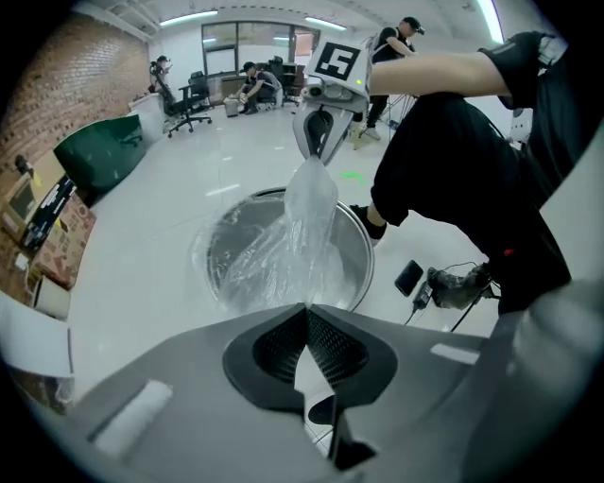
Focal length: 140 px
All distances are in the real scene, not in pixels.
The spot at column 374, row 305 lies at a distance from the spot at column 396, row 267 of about 20 centimeters.
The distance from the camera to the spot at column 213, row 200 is 64 centimeters.
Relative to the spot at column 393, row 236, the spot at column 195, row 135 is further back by 62 centimeters.
